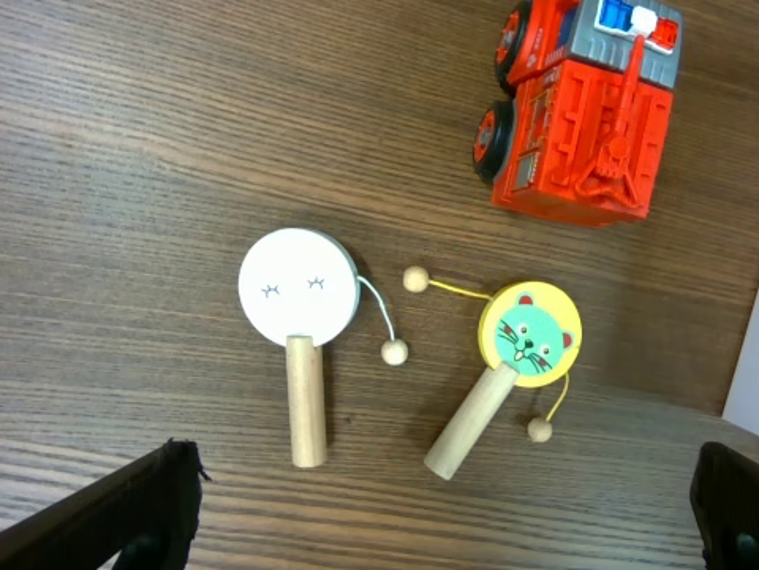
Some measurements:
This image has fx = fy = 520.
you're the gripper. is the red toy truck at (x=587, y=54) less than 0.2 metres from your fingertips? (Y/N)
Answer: Y
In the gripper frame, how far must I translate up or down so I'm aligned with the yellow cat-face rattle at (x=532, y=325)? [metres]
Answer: Down 0.050 metres.
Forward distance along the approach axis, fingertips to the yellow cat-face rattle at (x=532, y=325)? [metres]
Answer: Approx. 0.137 metres.
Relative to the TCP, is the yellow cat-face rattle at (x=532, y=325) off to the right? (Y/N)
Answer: Y
